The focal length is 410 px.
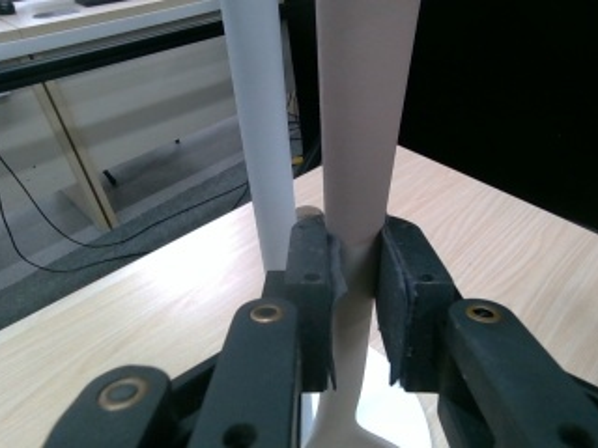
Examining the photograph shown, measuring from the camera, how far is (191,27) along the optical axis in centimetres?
110.9

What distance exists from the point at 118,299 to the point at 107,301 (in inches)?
0.50

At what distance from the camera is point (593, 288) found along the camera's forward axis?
44.9 cm

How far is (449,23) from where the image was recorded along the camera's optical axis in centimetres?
100.1

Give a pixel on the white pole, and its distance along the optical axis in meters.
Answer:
(258, 131), 0.163 meters

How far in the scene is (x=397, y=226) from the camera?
0.319 feet

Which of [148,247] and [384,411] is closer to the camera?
[384,411]

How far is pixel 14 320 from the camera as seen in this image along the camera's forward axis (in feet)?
4.416

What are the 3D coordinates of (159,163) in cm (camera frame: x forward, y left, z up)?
(205.5, 69.5, 30.4)

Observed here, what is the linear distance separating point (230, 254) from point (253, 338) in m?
0.466

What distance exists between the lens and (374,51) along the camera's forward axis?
69 mm

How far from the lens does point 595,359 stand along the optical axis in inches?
15.10

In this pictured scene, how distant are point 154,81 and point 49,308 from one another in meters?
1.261

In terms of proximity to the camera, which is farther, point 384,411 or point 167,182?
point 167,182

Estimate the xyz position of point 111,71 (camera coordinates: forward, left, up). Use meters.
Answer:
(1.401, 0.640, 0.520)

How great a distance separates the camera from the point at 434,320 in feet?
0.248

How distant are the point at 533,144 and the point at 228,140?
155.6 centimetres

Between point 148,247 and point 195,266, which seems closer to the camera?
point 195,266
